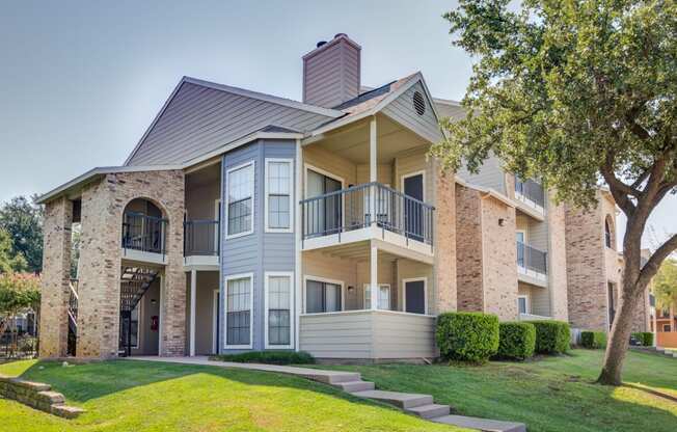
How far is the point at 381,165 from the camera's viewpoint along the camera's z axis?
18266mm

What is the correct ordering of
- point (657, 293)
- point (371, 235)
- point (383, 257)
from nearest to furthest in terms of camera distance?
point (371, 235), point (383, 257), point (657, 293)

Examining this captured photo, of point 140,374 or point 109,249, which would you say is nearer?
point 140,374

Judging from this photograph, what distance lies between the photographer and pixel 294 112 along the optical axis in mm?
17234

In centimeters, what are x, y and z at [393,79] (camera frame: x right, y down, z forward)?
(178, -446, 2062)

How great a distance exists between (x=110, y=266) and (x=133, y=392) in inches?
249

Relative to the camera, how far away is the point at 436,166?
16844mm

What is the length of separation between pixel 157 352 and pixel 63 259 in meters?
4.26

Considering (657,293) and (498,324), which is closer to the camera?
(498,324)

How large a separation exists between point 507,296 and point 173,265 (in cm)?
1093

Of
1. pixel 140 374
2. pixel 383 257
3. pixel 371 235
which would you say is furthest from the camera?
pixel 383 257

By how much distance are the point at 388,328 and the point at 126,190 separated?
7926 mm

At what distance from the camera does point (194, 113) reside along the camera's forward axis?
68.3ft

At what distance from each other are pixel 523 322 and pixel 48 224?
48.1 feet

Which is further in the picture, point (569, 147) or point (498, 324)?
point (498, 324)

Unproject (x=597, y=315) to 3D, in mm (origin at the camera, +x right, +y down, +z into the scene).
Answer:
(11378, 4355, 27719)

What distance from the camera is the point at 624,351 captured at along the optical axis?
1435cm

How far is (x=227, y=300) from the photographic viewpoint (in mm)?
16406

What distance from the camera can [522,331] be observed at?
58.1 ft

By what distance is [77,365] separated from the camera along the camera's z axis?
15.1 m

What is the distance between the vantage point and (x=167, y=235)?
58.4 feet

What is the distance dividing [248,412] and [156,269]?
10313mm

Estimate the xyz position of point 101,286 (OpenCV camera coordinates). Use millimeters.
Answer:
(-6068, 1792, 16141)
